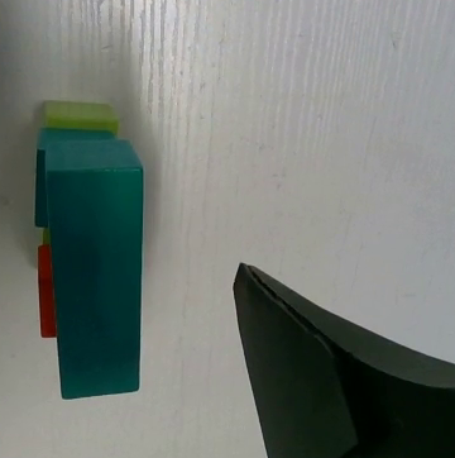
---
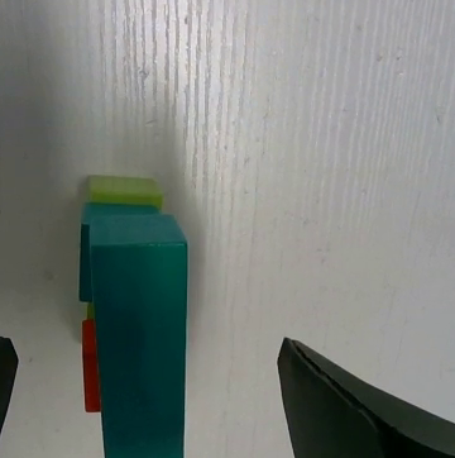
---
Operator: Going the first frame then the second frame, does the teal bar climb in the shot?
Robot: no
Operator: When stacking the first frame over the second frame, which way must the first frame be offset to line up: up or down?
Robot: down
